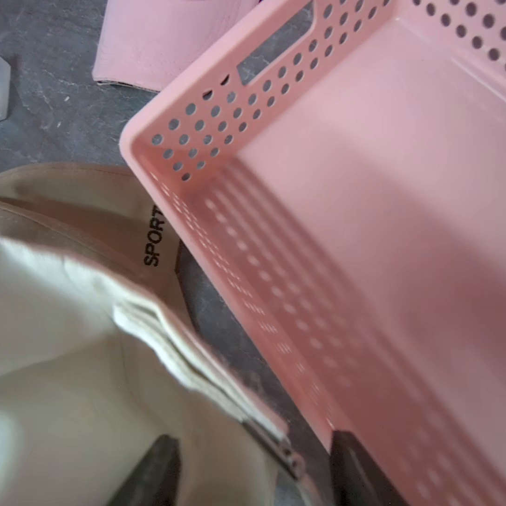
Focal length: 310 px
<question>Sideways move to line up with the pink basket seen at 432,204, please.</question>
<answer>Right by 129 mm</answer>
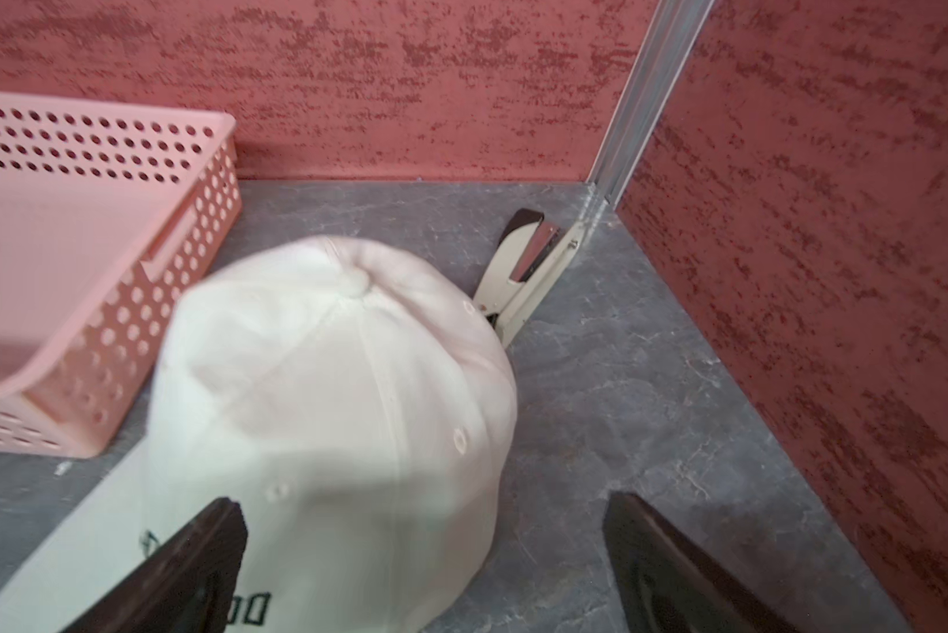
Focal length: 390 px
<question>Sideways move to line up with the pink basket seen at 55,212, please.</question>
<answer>Left by 328 mm</answer>
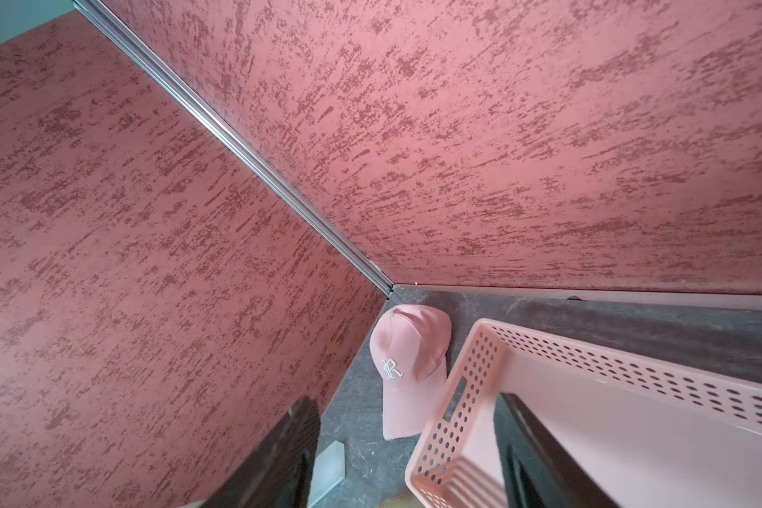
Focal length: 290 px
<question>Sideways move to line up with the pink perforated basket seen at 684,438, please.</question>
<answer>Right by 300 mm</answer>
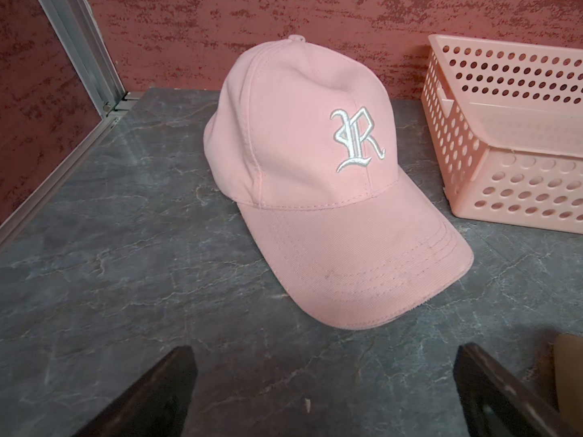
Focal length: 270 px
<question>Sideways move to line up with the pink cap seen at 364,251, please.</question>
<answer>Right by 27 mm</answer>
